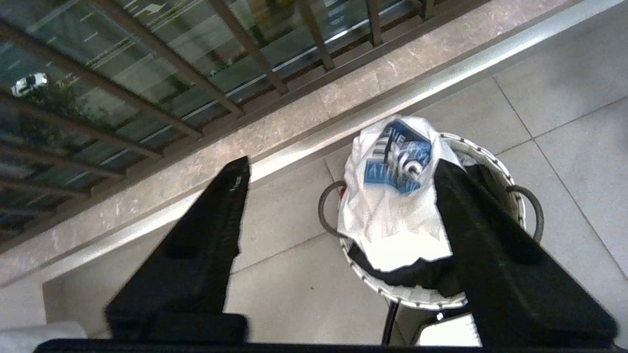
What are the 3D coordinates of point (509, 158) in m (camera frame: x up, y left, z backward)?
(0.071, -0.607, -0.988)

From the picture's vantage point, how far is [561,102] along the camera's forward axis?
0.972 m

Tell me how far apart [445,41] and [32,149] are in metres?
1.012

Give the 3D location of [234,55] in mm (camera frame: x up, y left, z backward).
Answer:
(276, 175, -704)

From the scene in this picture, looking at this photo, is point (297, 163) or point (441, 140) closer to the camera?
point (441, 140)

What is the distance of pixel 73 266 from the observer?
1.229 metres

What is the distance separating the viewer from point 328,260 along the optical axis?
1.087m

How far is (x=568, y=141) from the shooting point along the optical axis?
0.959 metres

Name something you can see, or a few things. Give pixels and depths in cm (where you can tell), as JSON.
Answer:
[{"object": "black garment", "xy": [407, 271]}, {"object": "laundry basket", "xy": [490, 161], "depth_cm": 69.7}]

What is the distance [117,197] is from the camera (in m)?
1.006

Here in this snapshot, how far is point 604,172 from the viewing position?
0.934 meters

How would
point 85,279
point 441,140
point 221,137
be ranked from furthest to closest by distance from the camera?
point 85,279, point 221,137, point 441,140

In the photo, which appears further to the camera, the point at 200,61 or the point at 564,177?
the point at 564,177

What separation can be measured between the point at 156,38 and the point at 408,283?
0.709 metres

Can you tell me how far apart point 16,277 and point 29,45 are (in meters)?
0.940

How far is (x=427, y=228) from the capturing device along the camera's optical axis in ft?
2.063

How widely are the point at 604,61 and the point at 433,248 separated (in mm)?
866

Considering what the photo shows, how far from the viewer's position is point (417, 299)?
2.227 ft
